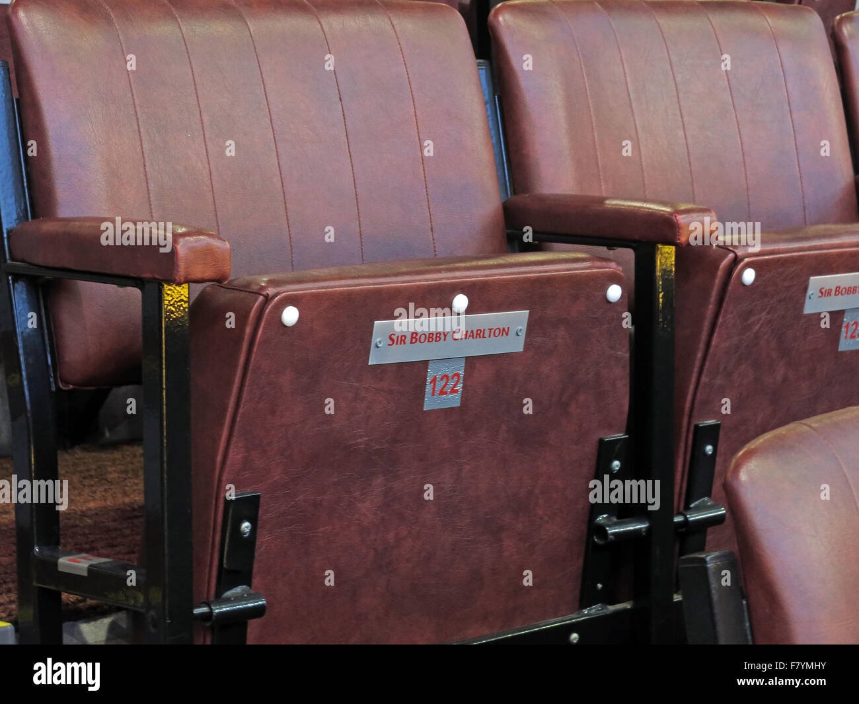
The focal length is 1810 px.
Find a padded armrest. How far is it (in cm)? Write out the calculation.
Location: (123, 248)
Edge pixels: (9, 238), (228, 259)
Size in the image = √((228 − 9)² + (259 − 238)²) = 220 px
True size ≈ 20.8 cm
Distance from the camera = focal length × true size / size in the image = 1810 × 20.8 / 220 = 171.1 cm
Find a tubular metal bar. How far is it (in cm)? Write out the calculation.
Location: (652, 420)
Edge pixels: (638, 244), (666, 640)
Size in the image = √((666 − 638)² + (640 − 244)²) = 397 px
True size ≈ 45.1 cm
Distance from the camera = focal length × true size / size in the image = 1810 × 45.1 / 397 = 205.6 cm
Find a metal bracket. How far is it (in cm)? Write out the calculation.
Location: (603, 528)
Edge pixels: (596, 603), (615, 435)
Size in the image = √((615 − 596)² + (603 − 435)²) = 169 px
True size ≈ 19.3 cm
Distance from the camera = focal length × true size / size in the image = 1810 × 19.3 / 169 = 206.7 cm
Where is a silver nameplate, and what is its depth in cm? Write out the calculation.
Location: (447, 336)
Edge pixels: (370, 345), (526, 329)
Size in the image = √((526 − 370)² + (345 − 329)²) = 157 px
True size ≈ 16.1 cm
Distance from the camera = focal length × true size / size in the image = 1810 × 16.1 / 157 = 185.6 cm
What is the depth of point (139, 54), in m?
1.974
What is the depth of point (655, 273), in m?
2.035
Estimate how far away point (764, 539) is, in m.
1.205
